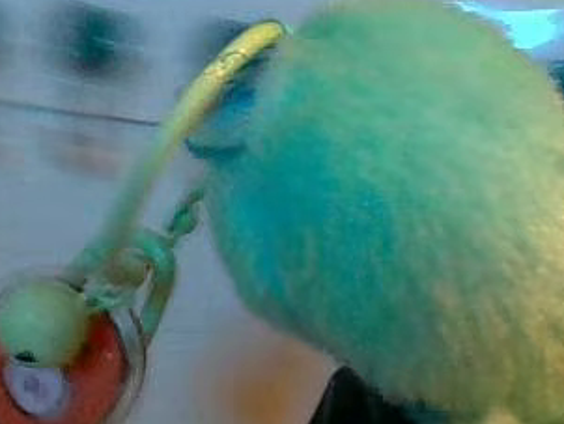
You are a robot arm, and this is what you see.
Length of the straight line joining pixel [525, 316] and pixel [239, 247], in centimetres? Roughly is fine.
3
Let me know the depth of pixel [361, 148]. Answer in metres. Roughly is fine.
0.08
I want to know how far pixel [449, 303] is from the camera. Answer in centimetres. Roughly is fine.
7
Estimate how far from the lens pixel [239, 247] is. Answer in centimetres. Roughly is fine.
8
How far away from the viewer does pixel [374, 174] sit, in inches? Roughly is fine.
3
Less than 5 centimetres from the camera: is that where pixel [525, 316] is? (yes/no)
no
